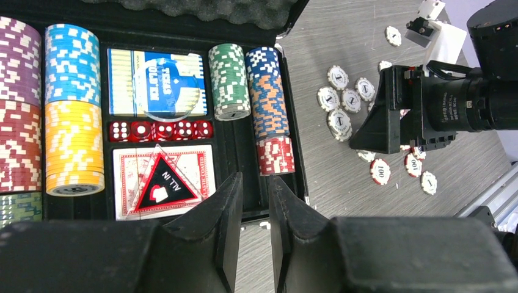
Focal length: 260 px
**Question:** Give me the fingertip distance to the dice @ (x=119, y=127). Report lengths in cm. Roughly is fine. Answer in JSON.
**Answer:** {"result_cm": 16}

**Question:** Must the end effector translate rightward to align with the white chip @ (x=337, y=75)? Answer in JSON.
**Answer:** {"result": true}

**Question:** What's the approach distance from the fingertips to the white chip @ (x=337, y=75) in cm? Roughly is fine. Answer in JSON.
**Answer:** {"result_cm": 26}

